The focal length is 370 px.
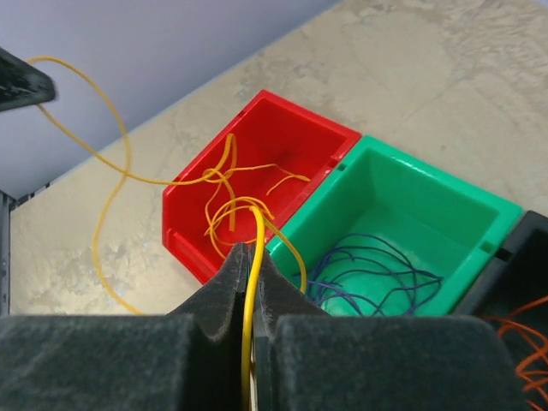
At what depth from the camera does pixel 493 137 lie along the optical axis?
13.88 inches

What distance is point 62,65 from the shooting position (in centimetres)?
47.4

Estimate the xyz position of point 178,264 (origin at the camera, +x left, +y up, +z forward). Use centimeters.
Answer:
(10.2, -6.3, 39.2)

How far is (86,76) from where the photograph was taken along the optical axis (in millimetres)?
497

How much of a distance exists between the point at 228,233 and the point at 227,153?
8.3cm

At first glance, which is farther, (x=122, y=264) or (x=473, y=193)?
(x=122, y=264)

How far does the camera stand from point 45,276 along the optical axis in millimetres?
445

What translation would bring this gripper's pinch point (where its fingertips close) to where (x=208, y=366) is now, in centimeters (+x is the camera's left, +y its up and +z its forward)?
(-0.2, -0.2, -10.5)

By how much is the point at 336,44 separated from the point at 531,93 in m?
0.23

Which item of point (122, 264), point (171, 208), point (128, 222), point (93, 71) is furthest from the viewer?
point (93, 71)

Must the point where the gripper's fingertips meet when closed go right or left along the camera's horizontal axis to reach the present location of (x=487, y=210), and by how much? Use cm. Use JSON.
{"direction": "right", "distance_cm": 14.7}

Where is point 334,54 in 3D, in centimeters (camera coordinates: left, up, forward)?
(-7.5, 19.0, 47.4)

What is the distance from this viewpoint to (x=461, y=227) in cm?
28.4

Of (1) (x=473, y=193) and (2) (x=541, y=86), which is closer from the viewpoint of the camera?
(1) (x=473, y=193)

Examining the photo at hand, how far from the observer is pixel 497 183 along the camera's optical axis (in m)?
0.33

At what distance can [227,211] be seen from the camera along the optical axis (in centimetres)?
38.9

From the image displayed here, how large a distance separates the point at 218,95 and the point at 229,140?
0.589 ft

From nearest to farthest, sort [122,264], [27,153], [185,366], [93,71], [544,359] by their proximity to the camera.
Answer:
1. [185,366]
2. [544,359]
3. [122,264]
4. [93,71]
5. [27,153]

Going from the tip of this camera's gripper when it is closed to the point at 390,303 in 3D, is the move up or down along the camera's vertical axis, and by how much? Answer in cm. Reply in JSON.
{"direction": "down", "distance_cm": 6.2}

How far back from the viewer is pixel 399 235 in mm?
330

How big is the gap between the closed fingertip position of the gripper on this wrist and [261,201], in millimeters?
244

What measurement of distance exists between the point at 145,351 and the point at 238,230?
35.5 cm

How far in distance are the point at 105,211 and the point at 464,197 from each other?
0.41 m

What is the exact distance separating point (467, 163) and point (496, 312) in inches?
5.66

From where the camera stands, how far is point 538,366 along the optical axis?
0.813 ft

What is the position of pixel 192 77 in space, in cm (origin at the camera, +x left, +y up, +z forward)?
(12.5, 19.4, 56.1)
